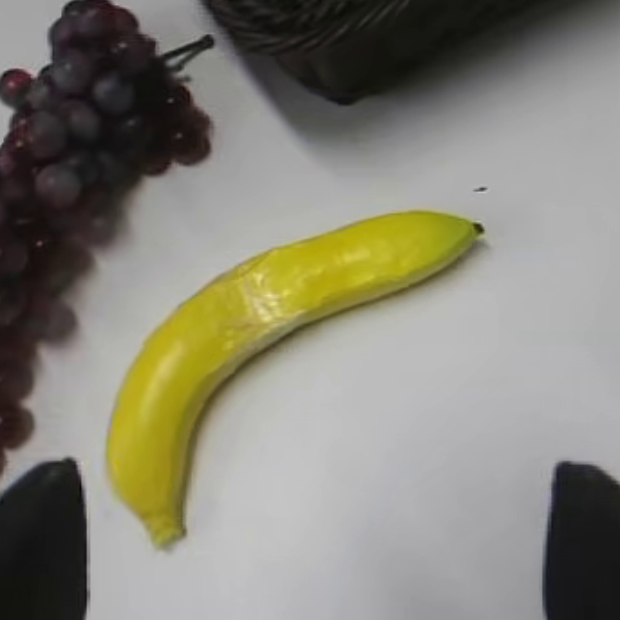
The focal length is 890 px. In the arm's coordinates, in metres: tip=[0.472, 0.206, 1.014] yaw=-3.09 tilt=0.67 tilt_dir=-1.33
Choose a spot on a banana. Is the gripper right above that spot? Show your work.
Banana: at (306, 281)
Spot straight below the gripper: (388, 542)
Gap right in the picture ≈ -0.030 m
Gap up in the picture ≈ 0.101 m
Picture right, in the arm's axes = (cos(yaw), sin(yaw)) = (cos(-3.09), sin(-3.09)) = (-0.999, -0.052)
Picture up, in the arm's axes = (-sin(yaw), cos(yaw)) = (0.052, -0.999)
Move = gap right · picture right + gap up · picture up = -0.030 · (-0.999, -0.052) + 0.101 · (0.052, -0.999) = (0.035, -0.099) m
New position = tip + move = (0.472, 0.206) + (0.035, -0.099) = (0.507, 0.107) m
Distance to move = √(0.035² + (-0.099)²) = 0.105 m
Lined up (within 0.02 m)? 0.105 ≥ 0.02, so no
